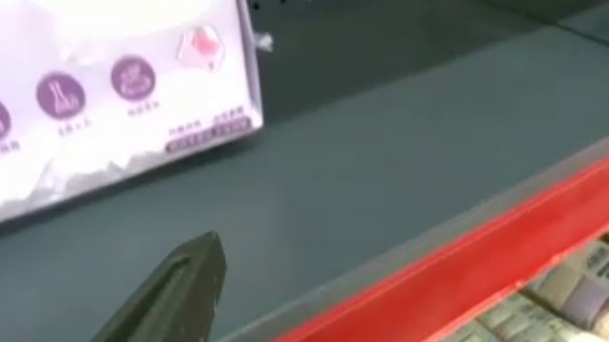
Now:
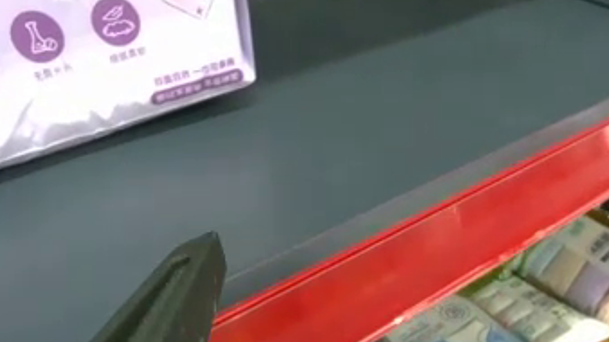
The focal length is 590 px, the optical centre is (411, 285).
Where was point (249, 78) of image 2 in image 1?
[257, 124]
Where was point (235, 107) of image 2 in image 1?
[243, 148]
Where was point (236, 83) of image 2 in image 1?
[245, 130]
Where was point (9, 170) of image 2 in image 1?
[33, 218]
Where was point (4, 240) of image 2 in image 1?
[30, 288]
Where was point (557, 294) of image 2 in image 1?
[554, 308]
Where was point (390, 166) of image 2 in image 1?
[391, 213]
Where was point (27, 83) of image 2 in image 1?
[51, 139]
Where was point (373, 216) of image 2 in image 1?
[376, 265]
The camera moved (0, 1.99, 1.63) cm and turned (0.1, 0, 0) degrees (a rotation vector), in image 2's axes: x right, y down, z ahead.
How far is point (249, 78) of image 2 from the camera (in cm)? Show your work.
Match in image 1: (257, 124)
Lens distortion: small
With the camera's turn undone = (257, 124) rotated by (-0.1, 0, 0) degrees = (257, 125)
Shift in y = 125 - 78 = 47 px
Pixels from centre = 125 - 285 = -160 px
Depth = (focal length * move down - pixels from centre * move ahead) / shift = (590 * 1.99 - (-160) * 1.63) / 47 = (1174.1 - (-260.8)) / 47 = 1434.9 / 47 = 30.5 cm
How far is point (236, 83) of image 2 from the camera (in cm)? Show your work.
Match in image 1: (245, 130)
Lens distortion: small
With the camera's turn undone = (245, 130) rotated by (-0.1, 0, 0) degrees = (245, 131)
Shift in y = 131 - 83 = 48 px
Pixels from centre = 131 - 285 = -154 px
Depth = (focal length * move down - pixels from centre * move ahead) / shift = (590 * 1.99 - (-154) * 1.63) / 48 = (1174.1 - (-251.02)) / 48 = 1425.12 / 48 = 29.7 cm
